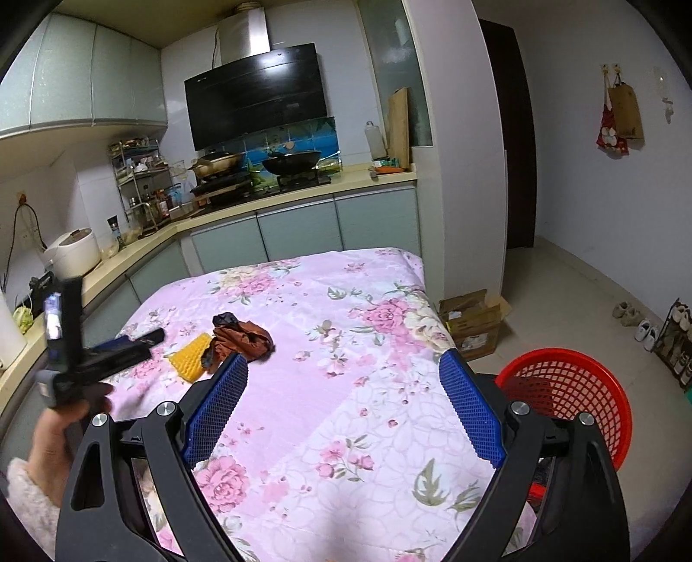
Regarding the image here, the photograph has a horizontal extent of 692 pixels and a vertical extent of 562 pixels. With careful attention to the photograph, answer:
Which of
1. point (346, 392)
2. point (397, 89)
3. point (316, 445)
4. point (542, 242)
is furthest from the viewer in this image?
point (542, 242)

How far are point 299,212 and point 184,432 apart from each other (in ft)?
3.800

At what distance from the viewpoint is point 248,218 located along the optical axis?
1140 millimetres

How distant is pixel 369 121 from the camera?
1454 mm

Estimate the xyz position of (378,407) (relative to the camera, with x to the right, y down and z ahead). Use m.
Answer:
(0.035, 0.123, 0.242)

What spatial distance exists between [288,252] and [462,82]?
1.058 metres

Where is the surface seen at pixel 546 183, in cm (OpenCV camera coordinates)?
(169.6, -83.5, 163.2)

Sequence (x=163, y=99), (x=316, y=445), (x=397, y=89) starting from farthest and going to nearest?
(x=163, y=99), (x=397, y=89), (x=316, y=445)

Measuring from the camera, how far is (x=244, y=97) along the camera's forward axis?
1.209 metres

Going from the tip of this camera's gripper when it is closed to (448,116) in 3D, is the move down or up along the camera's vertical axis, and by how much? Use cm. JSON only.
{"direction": "up", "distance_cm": 63.2}

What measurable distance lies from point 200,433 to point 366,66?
6.155ft

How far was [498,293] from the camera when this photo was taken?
1119 millimetres

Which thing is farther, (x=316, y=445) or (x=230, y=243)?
(x=230, y=243)

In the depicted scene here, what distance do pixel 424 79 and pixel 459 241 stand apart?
64.5 centimetres

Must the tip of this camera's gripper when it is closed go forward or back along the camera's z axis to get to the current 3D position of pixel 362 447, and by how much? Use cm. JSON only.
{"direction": "forward", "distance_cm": 7.7}

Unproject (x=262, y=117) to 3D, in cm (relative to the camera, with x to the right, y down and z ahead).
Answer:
(-47.6, -97.7, 129.2)

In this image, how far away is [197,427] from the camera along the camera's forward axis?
0.214 ft

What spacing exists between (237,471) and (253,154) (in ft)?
5.592

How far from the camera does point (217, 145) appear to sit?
1.413 meters

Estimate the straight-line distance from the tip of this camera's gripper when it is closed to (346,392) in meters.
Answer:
0.161

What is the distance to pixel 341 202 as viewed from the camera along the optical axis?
45.19 inches

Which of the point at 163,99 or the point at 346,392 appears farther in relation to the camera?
the point at 163,99

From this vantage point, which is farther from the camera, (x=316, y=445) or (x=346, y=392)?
(x=346, y=392)

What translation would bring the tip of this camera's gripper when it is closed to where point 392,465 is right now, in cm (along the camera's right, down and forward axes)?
(4.0, 11.7, 5.5)

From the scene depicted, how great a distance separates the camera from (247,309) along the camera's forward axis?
18.08 inches

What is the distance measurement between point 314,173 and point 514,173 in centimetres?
160.6

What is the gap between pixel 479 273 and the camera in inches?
42.03
